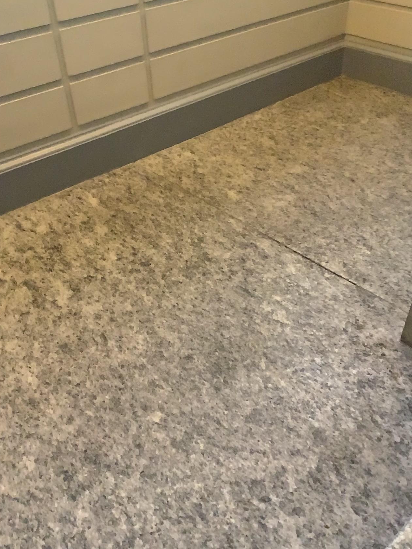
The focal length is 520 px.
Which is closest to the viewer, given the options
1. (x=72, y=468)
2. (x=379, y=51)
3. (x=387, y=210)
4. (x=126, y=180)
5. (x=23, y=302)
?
(x=72, y=468)

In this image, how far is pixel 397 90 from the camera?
14.6 ft

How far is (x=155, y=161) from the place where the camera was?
3.63 m

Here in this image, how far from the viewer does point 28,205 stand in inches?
126

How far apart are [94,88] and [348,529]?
277 cm

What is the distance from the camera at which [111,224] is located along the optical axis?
3.03 meters

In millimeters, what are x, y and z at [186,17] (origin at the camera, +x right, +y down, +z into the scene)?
(-127, -1724, 3469)

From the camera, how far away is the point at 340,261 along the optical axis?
2.70 meters

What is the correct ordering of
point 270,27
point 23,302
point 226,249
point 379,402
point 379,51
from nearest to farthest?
point 379,402
point 23,302
point 226,249
point 270,27
point 379,51

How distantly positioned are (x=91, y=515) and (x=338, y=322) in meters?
1.30

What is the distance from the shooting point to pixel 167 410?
2.02 meters

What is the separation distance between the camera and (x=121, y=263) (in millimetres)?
2742

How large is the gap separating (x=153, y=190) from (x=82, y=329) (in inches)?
49.5

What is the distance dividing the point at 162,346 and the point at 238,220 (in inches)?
42.0

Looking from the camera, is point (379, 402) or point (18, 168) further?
point (18, 168)

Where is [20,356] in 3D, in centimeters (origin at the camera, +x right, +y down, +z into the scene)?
(-80, 36, 226)

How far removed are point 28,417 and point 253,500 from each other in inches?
35.8

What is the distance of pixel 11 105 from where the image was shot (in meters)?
2.91

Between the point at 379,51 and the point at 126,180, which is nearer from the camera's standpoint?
the point at 126,180

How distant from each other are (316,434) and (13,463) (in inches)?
43.2

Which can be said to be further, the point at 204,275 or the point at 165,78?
the point at 165,78

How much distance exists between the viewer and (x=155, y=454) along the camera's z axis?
187 cm

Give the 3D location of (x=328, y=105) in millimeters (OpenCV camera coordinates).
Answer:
(1028, -1418, 4333)
